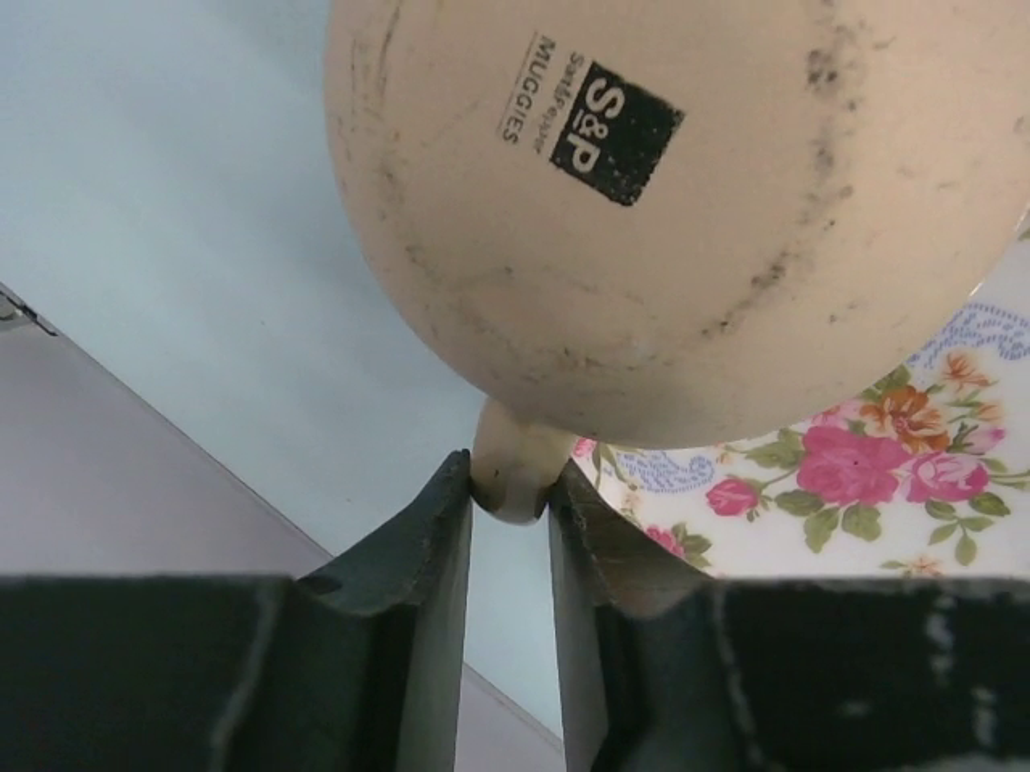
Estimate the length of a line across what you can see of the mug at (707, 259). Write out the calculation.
True size ≈ 8.4 cm
Edges: (367, 259), (995, 259)
Size in the image = 995 - 367 = 628 px
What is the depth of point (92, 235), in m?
0.22
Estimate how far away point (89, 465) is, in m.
0.28
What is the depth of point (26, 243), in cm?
23.4
